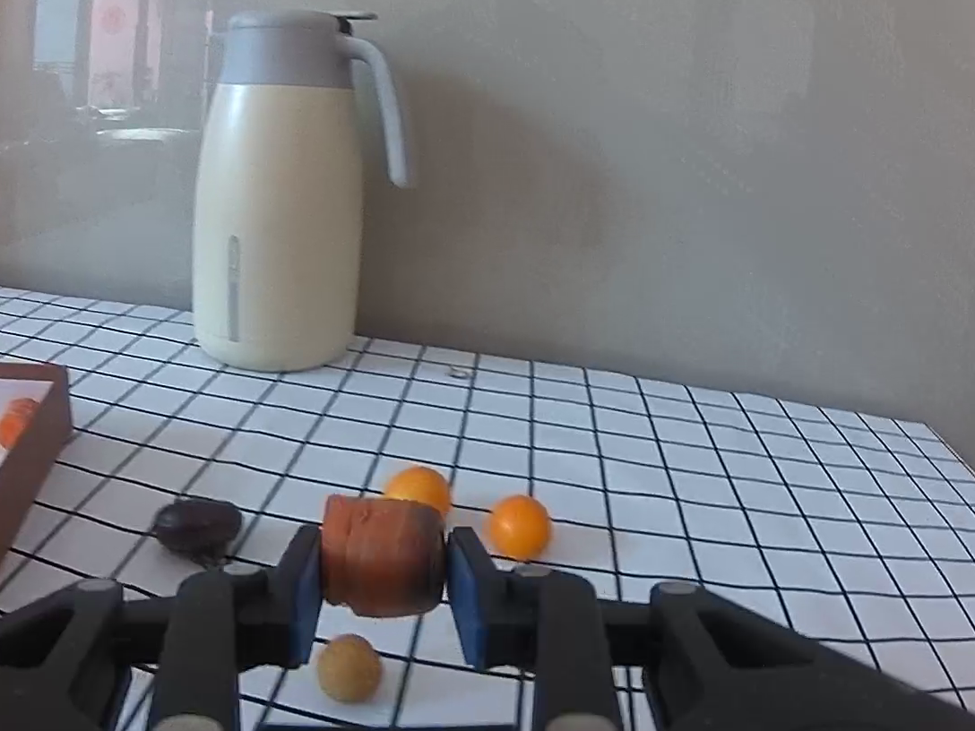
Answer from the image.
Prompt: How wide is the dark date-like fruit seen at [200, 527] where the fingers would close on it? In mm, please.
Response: About 39 mm across.

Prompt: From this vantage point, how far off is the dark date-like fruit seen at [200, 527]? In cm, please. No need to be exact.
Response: Approximately 29 cm.

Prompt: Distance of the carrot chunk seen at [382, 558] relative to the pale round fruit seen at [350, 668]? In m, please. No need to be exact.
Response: It's about 0.12 m.

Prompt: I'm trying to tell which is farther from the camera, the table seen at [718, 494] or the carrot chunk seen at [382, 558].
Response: Farther: the table

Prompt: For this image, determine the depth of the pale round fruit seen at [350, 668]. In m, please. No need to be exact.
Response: The camera is 0.23 m from the pale round fruit seen at [350, 668].

